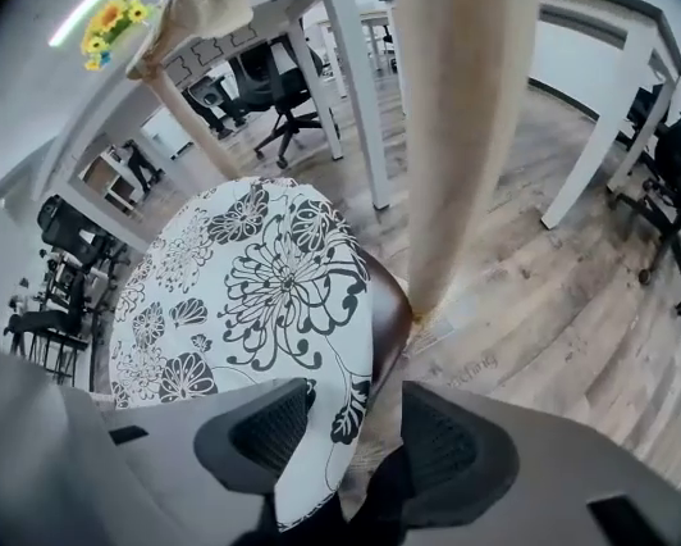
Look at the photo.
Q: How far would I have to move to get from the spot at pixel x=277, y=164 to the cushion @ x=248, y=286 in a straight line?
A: Approx. 1237 mm
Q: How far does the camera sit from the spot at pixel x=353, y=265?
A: Approx. 151 mm
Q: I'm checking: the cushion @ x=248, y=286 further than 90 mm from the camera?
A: Yes
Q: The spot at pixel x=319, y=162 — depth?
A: Approx. 1090 mm
